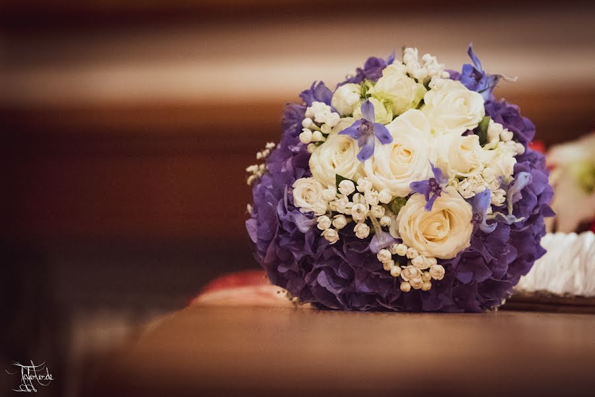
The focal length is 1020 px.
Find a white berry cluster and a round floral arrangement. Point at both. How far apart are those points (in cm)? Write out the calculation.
White berry cluster: pixel (353, 208), depth ≈ 75.1 cm
Round floral arrangement: pixel (402, 192), depth ≈ 75.6 cm
Difference across the image ≈ 3.9 cm
Depth difference = 75.6 − 75.1 = 0.5 cm
Total distance = √(difference across the image² + depth difference²) = √(3.9² + 0.5²) = 3.9 cm
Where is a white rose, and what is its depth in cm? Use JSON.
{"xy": [402, 155], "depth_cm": 76.5}
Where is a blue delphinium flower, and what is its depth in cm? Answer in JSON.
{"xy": [367, 132], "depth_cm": 76.4}
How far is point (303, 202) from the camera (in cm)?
77.2
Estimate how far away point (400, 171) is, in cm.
75.9
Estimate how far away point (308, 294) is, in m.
0.802
